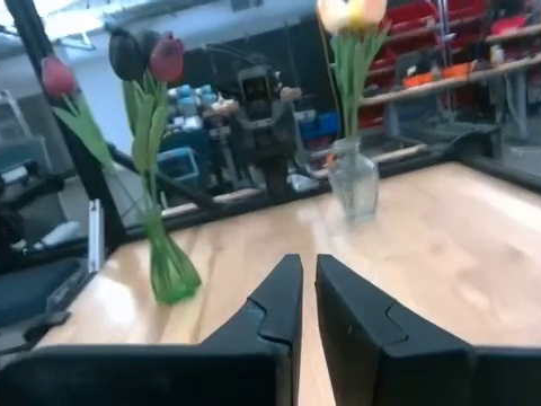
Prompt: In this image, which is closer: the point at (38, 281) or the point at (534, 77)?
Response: point at (38, 281)

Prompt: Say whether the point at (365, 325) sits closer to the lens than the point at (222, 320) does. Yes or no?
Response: Yes.

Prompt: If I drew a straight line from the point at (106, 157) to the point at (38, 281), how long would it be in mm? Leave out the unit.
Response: 444

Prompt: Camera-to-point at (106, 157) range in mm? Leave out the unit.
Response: 470

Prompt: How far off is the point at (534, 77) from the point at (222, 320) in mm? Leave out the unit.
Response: 4528

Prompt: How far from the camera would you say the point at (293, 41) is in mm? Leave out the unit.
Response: 3658

